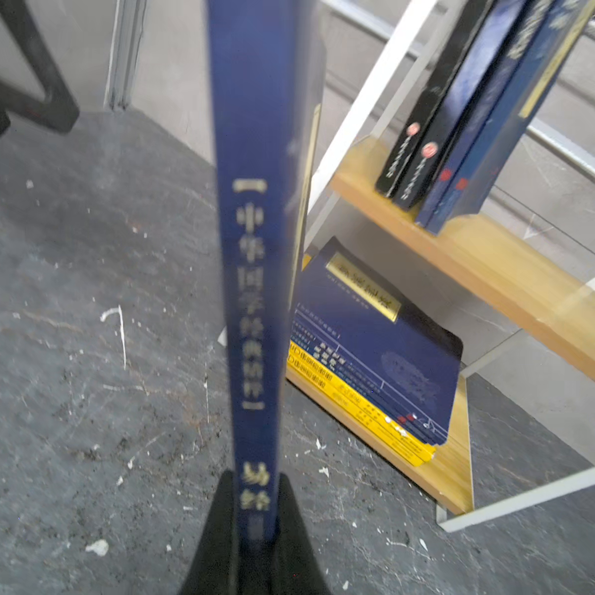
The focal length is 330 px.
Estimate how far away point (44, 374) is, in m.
0.271
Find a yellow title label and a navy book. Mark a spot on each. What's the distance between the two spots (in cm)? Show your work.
Yellow title label: at (343, 269), depth: about 37.2 cm
Navy book: at (567, 17), depth: about 16.8 cm
Gap in the image plane: about 11.8 cm
Depth gap = 37.2 - 16.8 = 20.4 cm
Total distance = sqrt(gap in the image plane^2 + depth gap^2) = sqrt(11.8^2 + 20.4^2) = 23.6 cm
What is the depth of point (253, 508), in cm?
6.3
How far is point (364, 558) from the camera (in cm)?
28.2
